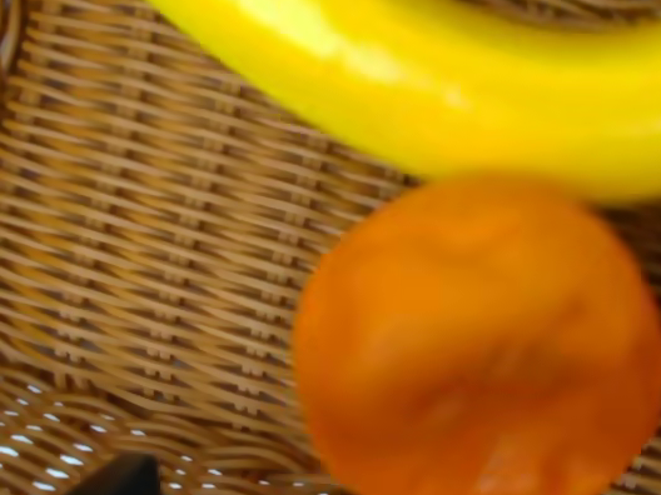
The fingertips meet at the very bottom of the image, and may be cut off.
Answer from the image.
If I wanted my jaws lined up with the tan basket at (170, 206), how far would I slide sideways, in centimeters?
6.7 centimeters left
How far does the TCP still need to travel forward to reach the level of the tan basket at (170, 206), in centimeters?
Approximately 10.6 centimeters
